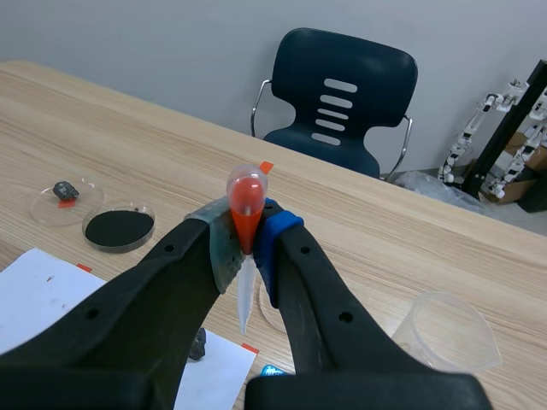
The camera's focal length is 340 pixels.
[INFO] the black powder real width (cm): 8
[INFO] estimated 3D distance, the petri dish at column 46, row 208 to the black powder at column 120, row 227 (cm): 11
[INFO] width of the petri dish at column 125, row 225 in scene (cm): 9
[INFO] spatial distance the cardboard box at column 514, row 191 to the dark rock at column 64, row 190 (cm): 206
